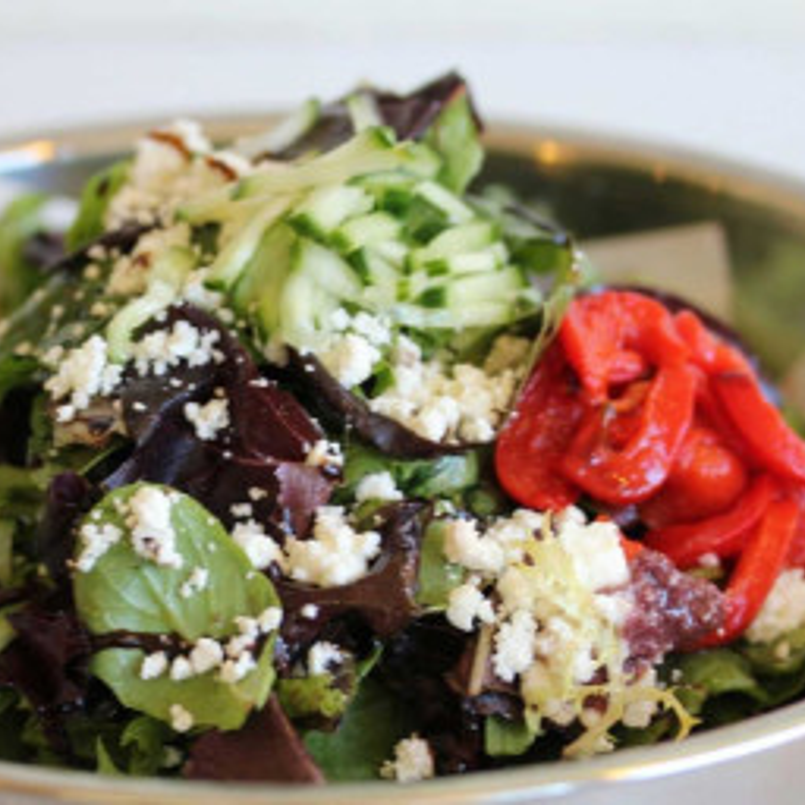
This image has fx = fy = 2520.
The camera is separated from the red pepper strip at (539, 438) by 41 centimeters.
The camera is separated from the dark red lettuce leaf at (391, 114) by 45 centimeters.
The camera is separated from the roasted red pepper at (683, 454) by 42 centimeters.
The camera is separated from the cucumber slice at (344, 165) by 42 centimeters.
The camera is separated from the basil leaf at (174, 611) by 37 centimeters.
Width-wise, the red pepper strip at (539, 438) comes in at 1 centimeter.
